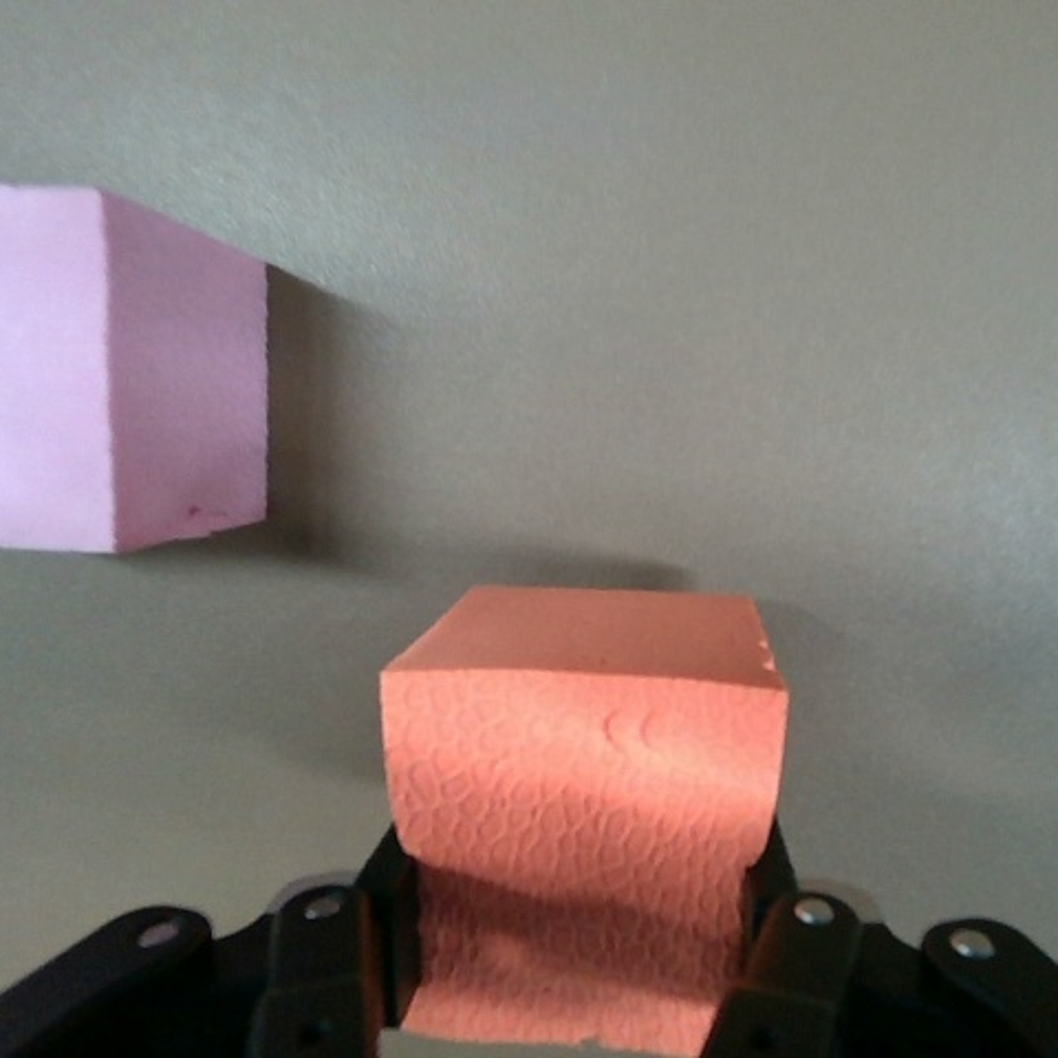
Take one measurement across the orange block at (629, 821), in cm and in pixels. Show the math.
True size: about 5.5 cm
Edges: (394, 812), (768, 827)
Size in the image = sqrt((768 - 394)^2 + (827 - 812)^2) = 374 px
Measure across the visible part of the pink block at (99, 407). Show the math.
True size: about 5.8 cm
Edges: (99, 192), (99, 549)
Size in the image = 549 - 192 = 357 px
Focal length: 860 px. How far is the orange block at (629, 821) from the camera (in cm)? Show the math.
Distance = focal length * true size / size in the image = 860 * 5.5 / 374 = 12.6 cm
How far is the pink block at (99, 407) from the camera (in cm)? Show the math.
Distance = focal length * true size / size in the image = 860 * 5.8 / 357 = 14.0 cm
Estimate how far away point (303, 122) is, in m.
0.190
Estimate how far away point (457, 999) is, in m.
0.131
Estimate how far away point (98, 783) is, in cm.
21.1
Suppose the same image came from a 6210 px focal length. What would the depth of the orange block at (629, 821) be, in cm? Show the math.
Distance = focal length * true size / size in the image = 6210 * 5.5 / 374 = 91.3 cm
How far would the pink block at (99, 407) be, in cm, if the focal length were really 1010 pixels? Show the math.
Distance = focal length * true size / size in the image = 1010 * 5.8 / 357 = 16.4 cm
